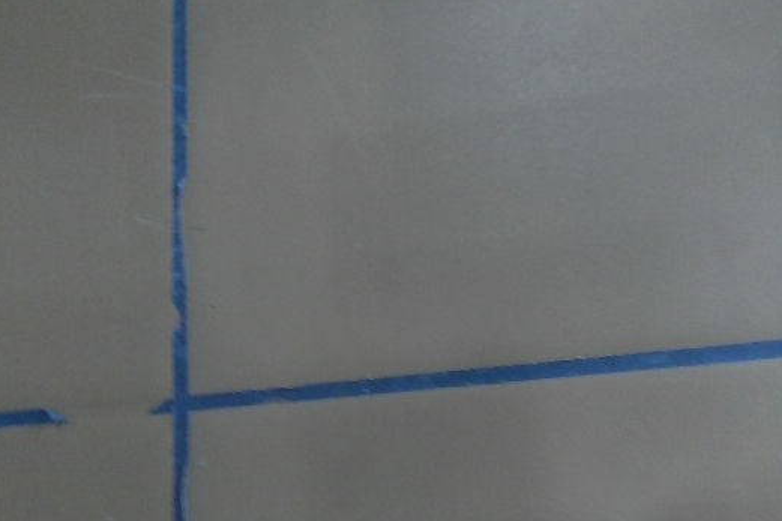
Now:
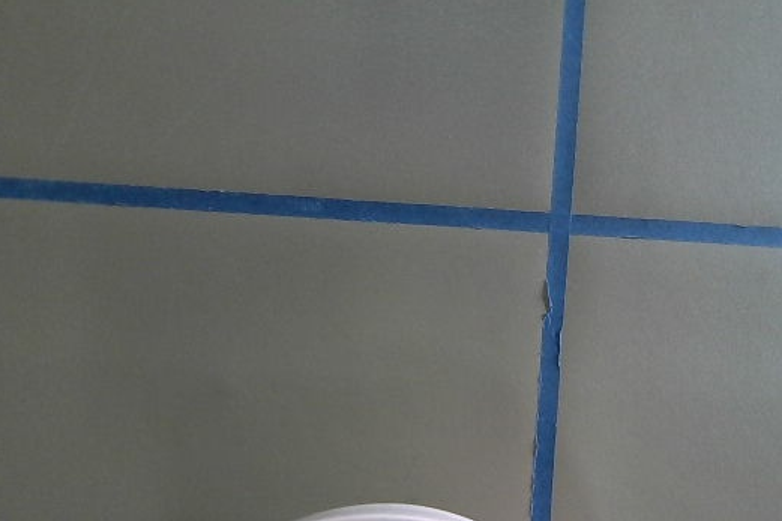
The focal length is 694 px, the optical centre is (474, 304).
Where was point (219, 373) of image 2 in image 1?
[604, 513]
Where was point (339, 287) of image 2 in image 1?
[697, 424]
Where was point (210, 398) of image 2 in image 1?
out of view
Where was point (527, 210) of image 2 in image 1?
out of view
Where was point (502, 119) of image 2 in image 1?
out of view
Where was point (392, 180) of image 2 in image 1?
[726, 324]
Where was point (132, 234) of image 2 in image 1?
[515, 403]
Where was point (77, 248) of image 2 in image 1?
[472, 421]
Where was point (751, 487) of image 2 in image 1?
out of view
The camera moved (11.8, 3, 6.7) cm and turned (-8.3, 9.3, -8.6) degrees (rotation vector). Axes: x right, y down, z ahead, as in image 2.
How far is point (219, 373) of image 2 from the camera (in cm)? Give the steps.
In image 1: (604, 513)
Lens distortion: small
Without the rotation = (604, 513) rotated by (8.3, -9.3, 8.6) degrees = (464, 413)
Parallax in x = 464 - 219 = 245 px
Pixels from centre = 464 - 474 = -10 px
Depth = (focal length * move right - pixels from centre * move ahead) / parallax = (694 * 11.8 - (-10) * 6.7) / 245 = (8189.2 - (-67)) / 245 = 8256.2 / 245 = 33.7 cm
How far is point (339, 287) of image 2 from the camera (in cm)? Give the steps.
In image 1: (697, 424)
Lens distortion: small
Without the rotation = (697, 424) rotated by (8.3, -9.3, 8.6) degrees = (564, 342)
Parallax in x = 564 - 339 = 225 px
Pixels from centre = 564 - 474 = 90 px
Depth = (focal length * move right - pixels from centre * move ahead) / parallax = (694 * 11.8 - 90 * 6.7) / 225 = (8189.2 - 603) / 225 = 7586.2 / 225 = 33.7 cm
